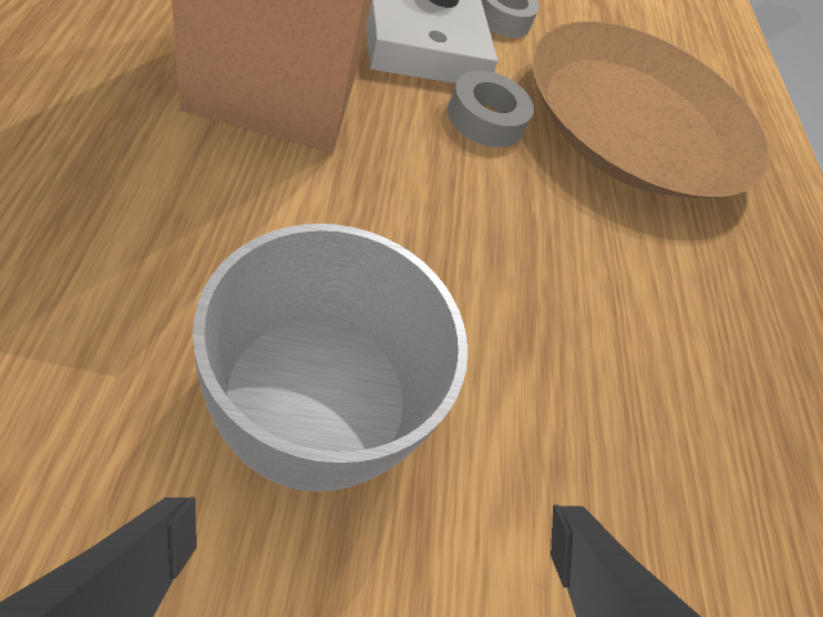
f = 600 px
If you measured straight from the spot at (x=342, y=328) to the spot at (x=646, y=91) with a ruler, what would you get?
roughly 356 mm
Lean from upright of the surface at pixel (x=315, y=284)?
roughly 9°
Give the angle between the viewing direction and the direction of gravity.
roughly 36°
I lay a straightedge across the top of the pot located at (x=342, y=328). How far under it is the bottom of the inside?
roughly 61 mm
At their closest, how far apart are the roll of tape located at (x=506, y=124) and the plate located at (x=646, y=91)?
roughly 7 mm
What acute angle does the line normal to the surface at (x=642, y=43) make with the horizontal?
roughly 42°
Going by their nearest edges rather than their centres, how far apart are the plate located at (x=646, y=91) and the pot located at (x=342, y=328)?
roughly 197 mm
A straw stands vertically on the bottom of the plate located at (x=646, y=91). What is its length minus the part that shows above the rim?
roughly 21 mm
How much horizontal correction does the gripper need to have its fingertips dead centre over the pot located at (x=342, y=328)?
roughly 80 mm
